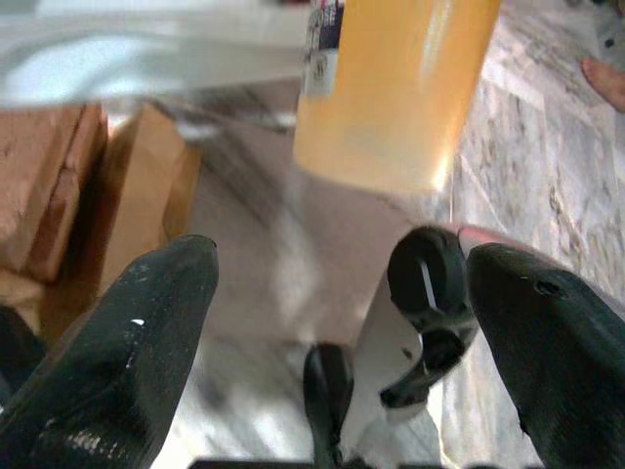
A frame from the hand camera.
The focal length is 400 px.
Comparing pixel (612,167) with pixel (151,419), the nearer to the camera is pixel (151,419).
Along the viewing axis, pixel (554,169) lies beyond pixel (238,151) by 40.5 centimetres.
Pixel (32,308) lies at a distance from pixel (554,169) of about 115.3 centimetres.
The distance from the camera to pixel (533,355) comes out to 7.4 centimetres.
